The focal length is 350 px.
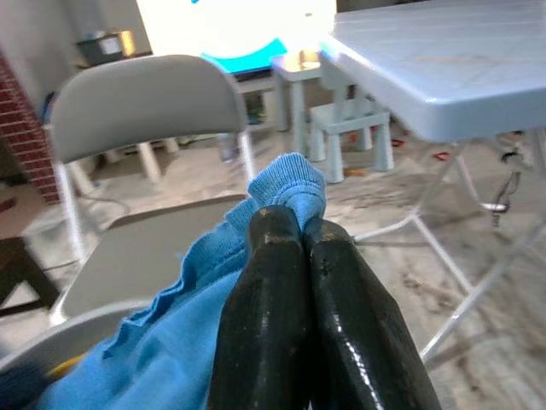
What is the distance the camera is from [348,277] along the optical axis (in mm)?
64

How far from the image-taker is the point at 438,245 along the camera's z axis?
944 millimetres

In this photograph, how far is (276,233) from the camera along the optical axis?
8.0cm

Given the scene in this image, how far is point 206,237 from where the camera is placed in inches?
4.92

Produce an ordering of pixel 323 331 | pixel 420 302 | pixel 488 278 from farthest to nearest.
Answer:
pixel 420 302, pixel 488 278, pixel 323 331

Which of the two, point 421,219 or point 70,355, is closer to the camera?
point 70,355

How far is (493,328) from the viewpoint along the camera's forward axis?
0.869 meters

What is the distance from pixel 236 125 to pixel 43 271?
0.581 metres

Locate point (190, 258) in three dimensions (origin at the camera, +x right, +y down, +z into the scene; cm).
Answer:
(-3.1, 2.0, 12.5)

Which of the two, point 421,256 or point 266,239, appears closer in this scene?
point 266,239

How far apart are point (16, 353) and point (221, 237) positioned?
0.319m

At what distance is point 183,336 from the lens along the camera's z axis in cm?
10.2

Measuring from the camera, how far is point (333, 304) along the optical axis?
6.1cm

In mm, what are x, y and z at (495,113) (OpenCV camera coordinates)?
(223, -92, 349)

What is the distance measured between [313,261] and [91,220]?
2.818 ft

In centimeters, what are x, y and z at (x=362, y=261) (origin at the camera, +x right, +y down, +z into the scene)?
(1.8, 1.2, 7.1)

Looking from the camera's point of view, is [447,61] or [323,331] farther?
[447,61]

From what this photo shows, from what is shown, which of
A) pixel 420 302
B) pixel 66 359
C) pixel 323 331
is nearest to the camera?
pixel 323 331

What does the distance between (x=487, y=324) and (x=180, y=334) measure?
1.000m

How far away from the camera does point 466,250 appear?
1.080 meters

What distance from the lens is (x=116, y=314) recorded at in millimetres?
354

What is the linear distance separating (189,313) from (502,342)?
98.8 cm

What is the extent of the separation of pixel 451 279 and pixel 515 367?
0.835ft
